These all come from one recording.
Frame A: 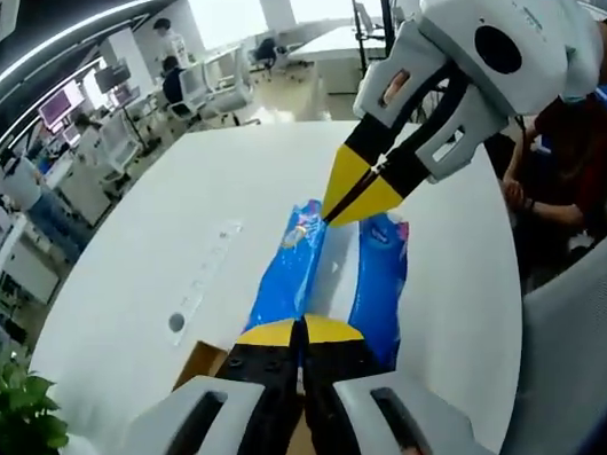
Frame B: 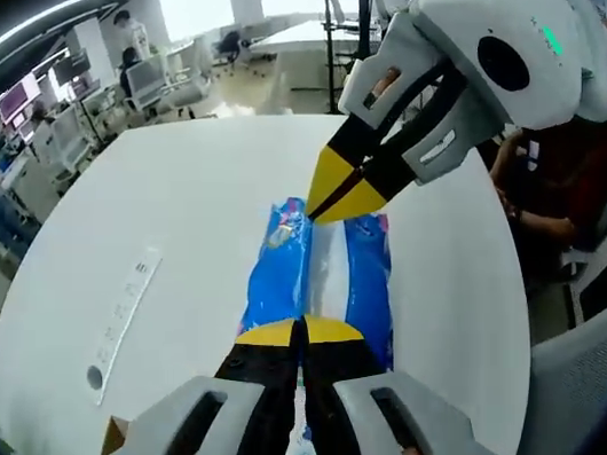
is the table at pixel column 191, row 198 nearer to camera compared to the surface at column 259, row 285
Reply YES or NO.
NO
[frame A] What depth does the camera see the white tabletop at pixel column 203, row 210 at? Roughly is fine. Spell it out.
fifty-eight centimetres
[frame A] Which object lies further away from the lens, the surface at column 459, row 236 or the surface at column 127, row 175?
the surface at column 127, row 175
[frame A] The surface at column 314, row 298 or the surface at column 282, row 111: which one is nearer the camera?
the surface at column 314, row 298
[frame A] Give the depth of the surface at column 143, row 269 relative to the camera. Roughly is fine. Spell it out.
forty-nine centimetres
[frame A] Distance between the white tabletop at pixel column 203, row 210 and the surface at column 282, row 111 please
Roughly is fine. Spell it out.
two hundred fifty-four centimetres
